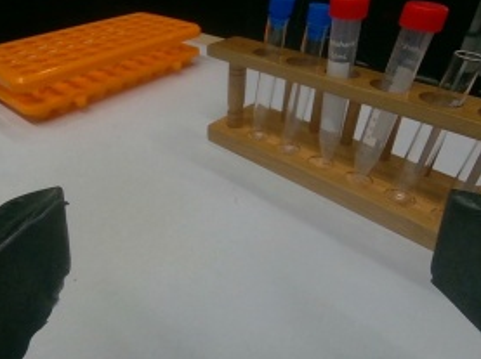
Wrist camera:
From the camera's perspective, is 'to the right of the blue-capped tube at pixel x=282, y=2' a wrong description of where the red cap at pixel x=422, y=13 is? No.
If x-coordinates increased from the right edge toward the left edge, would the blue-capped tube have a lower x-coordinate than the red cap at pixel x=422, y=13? No.
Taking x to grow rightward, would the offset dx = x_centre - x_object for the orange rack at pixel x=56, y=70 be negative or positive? Positive.
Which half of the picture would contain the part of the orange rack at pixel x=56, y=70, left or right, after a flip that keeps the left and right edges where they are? Left.
